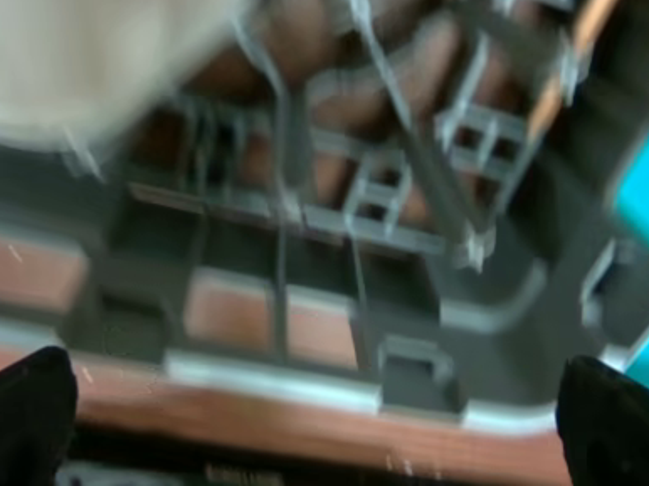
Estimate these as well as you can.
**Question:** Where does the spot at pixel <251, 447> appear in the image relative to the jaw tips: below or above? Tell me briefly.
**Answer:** In the image, the spot at pixel <251, 447> is below the jaw tips.

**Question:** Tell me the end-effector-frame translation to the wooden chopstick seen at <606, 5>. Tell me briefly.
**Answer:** Looks like 100 millimeters to the right, 45 millimeters up and 125 millimeters forward.

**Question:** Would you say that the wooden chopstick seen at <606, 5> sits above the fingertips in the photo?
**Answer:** Yes.

